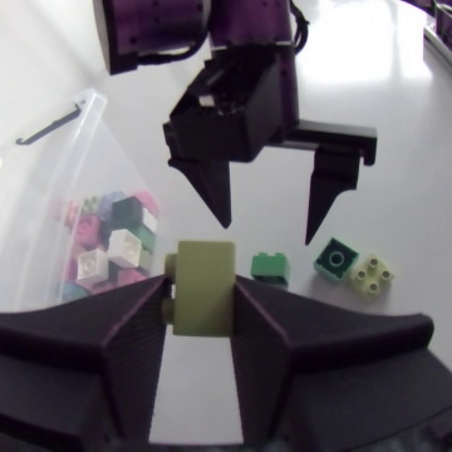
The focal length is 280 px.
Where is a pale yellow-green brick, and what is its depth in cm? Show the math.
Pixel: (206, 289)
Endpoints: (196, 335), (201, 241)
Apparent size = √((201 - 196)² + (335 - 241)²) = 94 px
True size ≈ 3.4 cm
Distance = focal length · true size / apparent size = 280 · 3.4 / 94 = 10.1 cm
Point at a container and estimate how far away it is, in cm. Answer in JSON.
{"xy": [9, 188], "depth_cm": 31.0}
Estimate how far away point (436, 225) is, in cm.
21.2
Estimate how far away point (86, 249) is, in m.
0.215
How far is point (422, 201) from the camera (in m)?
0.231
